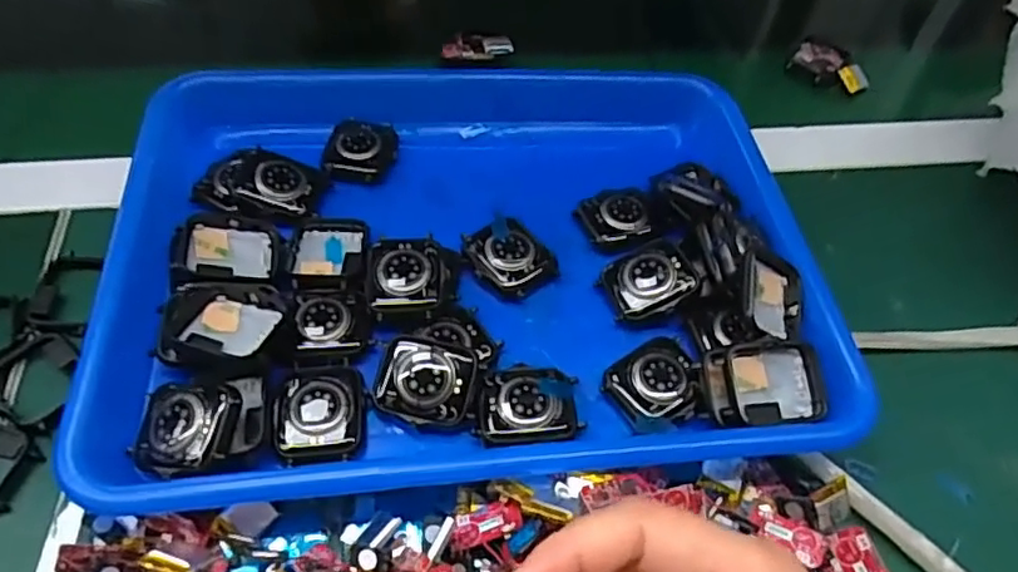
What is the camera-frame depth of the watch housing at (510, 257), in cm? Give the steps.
Edge pixels: (487, 225), (531, 294)
Physical span across the line of sight ~ 4.0 cm
Apparent span = sqrt((531 - 487)**2 + (294 - 225)**2) = 82 px
Focal length ~ 710 px
Distance = focal length * physical span / apparent span = 710 * 4.0 / 82 = 34.6 cm
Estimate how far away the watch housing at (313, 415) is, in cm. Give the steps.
Edge pixels: (319, 367), (319, 462)
Physical span across the line of sight ~ 4.0 cm
Apparent span = 462 - 367 = 95 px
Distance = focal length * physical span / apparent span = 710 * 4.0 / 95 = 29.9 cm
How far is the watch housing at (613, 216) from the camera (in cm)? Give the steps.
Edge pixels: (585, 233), (652, 203)
Physical span across the line of sight ~ 3.9 cm
Apparent span = sqrt((652 - 585)**2 + (233 - 203)**2) = 73 px
Distance = focal length * physical span / apparent span = 710 * 3.9 / 73 = 37.9 cm
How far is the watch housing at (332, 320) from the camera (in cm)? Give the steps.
Edge pixels: (293, 323), (371, 323)
Physical span across the line of sight ~ 3.5 cm
Apparent span = 371 - 293 = 78 px
Distance = focal length * physical span / apparent span = 710 * 3.5 / 78 = 31.9 cm
